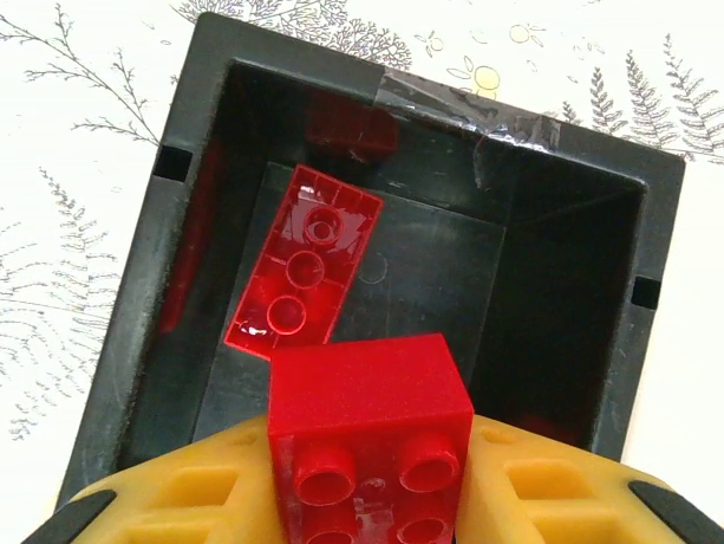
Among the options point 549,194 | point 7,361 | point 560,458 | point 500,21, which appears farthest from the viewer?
point 500,21

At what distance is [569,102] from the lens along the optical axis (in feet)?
0.628

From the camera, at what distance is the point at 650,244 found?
10.9cm

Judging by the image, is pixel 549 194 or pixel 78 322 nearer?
pixel 549 194

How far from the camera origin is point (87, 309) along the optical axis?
0.555ft

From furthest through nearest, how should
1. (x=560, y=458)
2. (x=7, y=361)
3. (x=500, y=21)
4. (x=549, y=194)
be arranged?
(x=500, y=21) → (x=7, y=361) → (x=549, y=194) → (x=560, y=458)

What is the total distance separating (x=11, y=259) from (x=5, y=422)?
0.194 ft

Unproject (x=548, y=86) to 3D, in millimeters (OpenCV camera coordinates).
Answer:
(78, -77, 191)

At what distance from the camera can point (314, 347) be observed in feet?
0.271

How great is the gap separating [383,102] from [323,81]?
0.57 inches

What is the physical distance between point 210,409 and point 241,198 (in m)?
0.080

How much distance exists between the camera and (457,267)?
182 millimetres

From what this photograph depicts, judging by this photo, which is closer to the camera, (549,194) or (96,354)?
(549,194)

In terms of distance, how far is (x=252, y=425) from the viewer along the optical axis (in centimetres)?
8.6

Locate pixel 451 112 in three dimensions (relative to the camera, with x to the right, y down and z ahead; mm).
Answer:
(21, -37, 107)

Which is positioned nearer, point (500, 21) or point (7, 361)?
point (7, 361)

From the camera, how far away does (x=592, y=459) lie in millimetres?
70

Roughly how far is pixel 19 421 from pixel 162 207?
12.6 cm

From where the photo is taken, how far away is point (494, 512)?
0.059 meters

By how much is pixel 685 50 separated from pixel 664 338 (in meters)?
0.125

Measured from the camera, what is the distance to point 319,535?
0.259 ft

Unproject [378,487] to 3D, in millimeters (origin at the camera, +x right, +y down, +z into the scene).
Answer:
(3, 35, 75)

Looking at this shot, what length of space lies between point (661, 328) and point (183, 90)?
0.651 feet
